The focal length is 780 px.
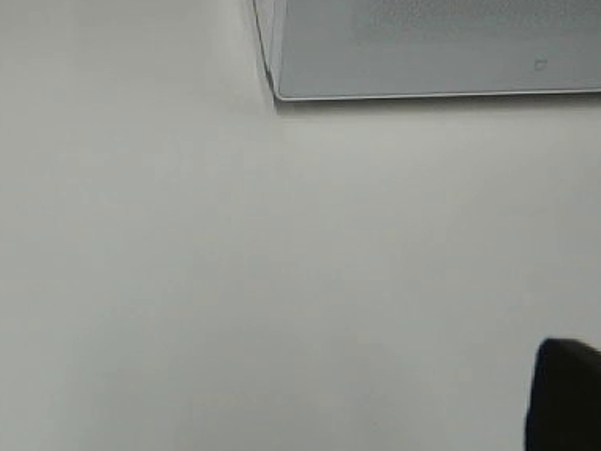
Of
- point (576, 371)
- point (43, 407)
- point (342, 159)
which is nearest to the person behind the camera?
point (576, 371)

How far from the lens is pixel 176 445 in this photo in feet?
1.165

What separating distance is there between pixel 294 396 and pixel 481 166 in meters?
0.186

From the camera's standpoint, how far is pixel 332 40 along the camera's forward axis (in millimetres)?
458

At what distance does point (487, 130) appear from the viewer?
1.616 ft

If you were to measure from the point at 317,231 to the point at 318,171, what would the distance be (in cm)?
4.6

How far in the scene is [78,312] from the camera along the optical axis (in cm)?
39.8

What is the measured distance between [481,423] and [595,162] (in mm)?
187

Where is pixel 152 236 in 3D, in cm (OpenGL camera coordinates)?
(-8.3, -0.6, -43.4)

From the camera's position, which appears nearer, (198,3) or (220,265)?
(220,265)

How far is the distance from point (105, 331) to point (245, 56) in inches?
9.27

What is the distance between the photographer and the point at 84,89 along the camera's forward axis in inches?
20.25

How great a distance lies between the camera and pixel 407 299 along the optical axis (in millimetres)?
413

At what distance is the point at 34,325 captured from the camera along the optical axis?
0.391 meters

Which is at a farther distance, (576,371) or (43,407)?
(43,407)

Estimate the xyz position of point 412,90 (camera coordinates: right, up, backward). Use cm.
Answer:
(6.9, 8.5, -49.8)

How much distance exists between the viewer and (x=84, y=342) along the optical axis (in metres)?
0.386

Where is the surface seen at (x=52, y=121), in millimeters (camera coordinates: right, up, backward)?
(-161, 68, -494)

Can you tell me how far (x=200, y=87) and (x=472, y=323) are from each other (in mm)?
236

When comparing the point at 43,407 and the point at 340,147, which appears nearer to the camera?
the point at 43,407

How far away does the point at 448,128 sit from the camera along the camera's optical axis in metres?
0.493

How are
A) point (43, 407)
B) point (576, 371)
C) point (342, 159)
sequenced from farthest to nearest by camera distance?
point (342, 159) > point (43, 407) > point (576, 371)

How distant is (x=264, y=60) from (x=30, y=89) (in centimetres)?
16.0
